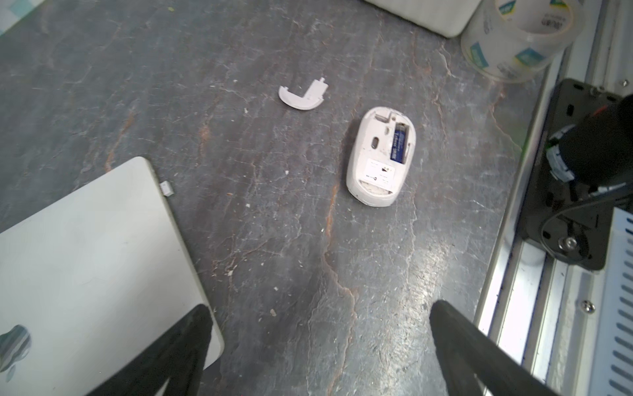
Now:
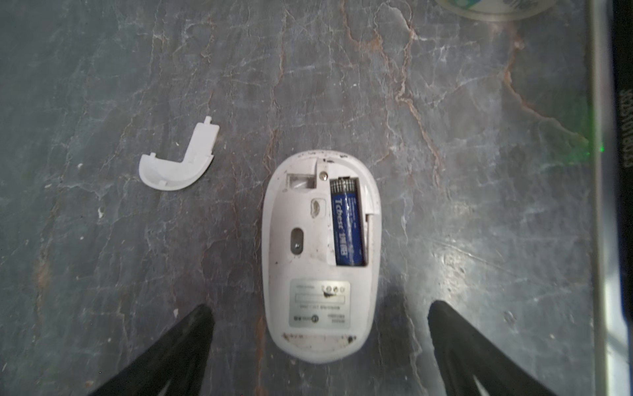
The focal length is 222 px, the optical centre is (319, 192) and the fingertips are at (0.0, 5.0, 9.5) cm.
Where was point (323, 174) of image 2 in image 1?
[393, 118]
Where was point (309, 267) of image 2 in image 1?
[378, 155]
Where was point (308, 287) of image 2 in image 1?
[375, 164]
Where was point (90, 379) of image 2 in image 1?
[230, 192]
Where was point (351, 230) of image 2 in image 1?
[399, 148]
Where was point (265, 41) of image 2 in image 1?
[363, 47]
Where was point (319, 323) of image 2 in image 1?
[377, 181]
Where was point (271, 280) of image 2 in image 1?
[359, 155]
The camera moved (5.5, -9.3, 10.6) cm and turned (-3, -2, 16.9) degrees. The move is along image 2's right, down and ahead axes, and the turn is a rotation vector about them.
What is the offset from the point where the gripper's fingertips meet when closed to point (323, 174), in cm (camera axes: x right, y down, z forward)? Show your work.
In image 1: (393, 118)
Lens distortion: small, but non-square pixels can throw off triangulation
Depth ≈ 11.2 cm
Right of the camera = (x − centre x) × depth / focal length = (323 − 319) × 11.2 / 222 = 0.2 cm
Down from the camera = (y − centre y) × depth / focal length = (174 − 192) × 11.2 / 222 = -0.9 cm
From the fingertips = (right, down, depth) − fingertips = (0.2, -0.9, 11.2) − (0.0, 5.0, 9.5) = (0.2, -5.9, 1.7) cm
Between the fingers? no
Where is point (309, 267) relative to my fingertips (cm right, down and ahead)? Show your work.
In image 1: (378, 155)
Lens distortion: small
Corrected for the turn = (378, 155) rotated by (3, 2, -16.9) degrees = (372, 126)
Disparity in y = 126 − 267 = -141 px
Pixels from centre = 126 − 192 = -66 px
Depth = (focal length × move down − pixels from centre × move ahead) / disparity = (222 × (-9.3) − (-66) × 10.6) / (-141) = (-2064.6 − (-699.6)) / (-141) = -1365 / (-141) = 9.7 cm
Right of the camera ≈ -0.4 cm
Down from the camera ≈ 3.1 cm
From the fingertips = (right, down, depth) − fingertips = (-0.4, 3.1, 9.7) − (0.0, 5.0, 9.5) = (-0.4, -1.9, 0.2) cm
Between the fingers? maybe
